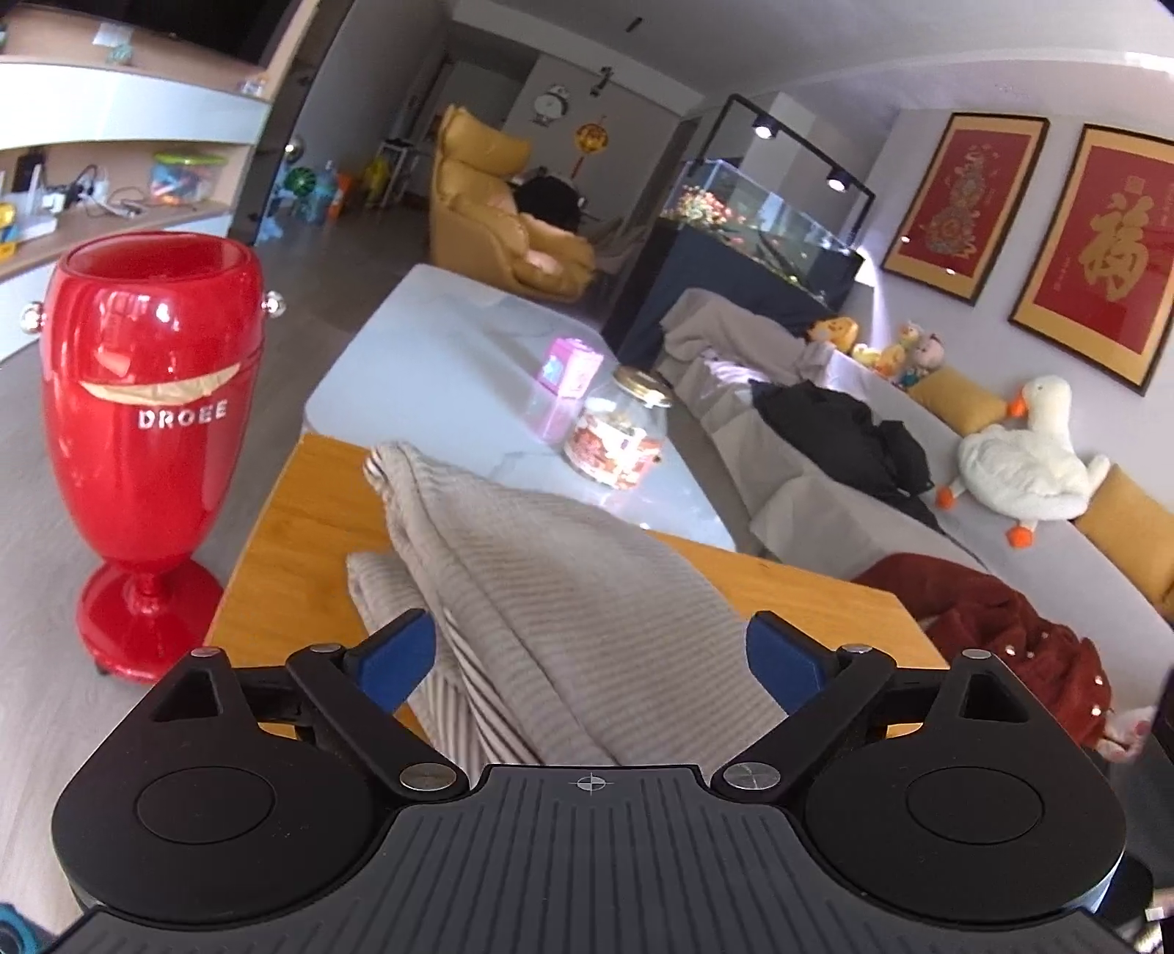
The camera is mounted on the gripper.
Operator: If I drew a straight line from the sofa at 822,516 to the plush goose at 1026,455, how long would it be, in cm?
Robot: around 81.8 cm
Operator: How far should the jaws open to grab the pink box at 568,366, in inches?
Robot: around 3.5 in
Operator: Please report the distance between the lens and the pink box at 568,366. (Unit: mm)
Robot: around 927 mm
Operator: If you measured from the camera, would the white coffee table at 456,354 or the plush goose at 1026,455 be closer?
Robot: the white coffee table
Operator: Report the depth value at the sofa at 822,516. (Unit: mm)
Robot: around 1218 mm
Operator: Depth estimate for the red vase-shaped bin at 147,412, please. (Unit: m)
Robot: around 0.356 m
